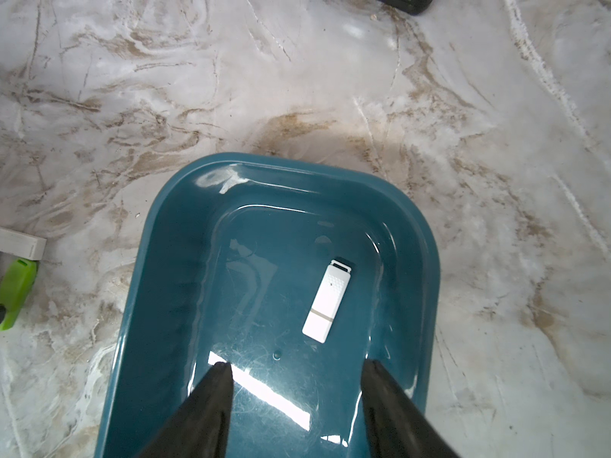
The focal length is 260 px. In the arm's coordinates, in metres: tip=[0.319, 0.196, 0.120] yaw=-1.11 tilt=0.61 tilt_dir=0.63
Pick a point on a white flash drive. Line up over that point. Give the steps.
White flash drive: pixel (335, 280)
Spot straight below the gripper: (315, 320)
Error right in the image ≈ 0.016 m
Error up in the image ≈ 0.027 m
Image right, in the arm's axes = (cos(yaw), sin(yaw)) = (cos(-1.11), sin(-1.11)) = (0.445, -0.896)
Image up, in the arm's axes = (-sin(yaw), cos(yaw)) = (0.896, 0.445)
Move = error right × image right + error up × image up = 0.016 × (0.445, -0.896) + 0.027 × (0.896, 0.445) = (0.031, -0.002) m
New position = tip + move = (0.319, 0.196) + (0.031, -0.002) = (0.350, 0.194) m
Distance to move = √(0.031² + (-0.002)²) = 0.031 m
Lined up to begin with (within 0.02 m)? 0.031 ≥ 0.02, so no
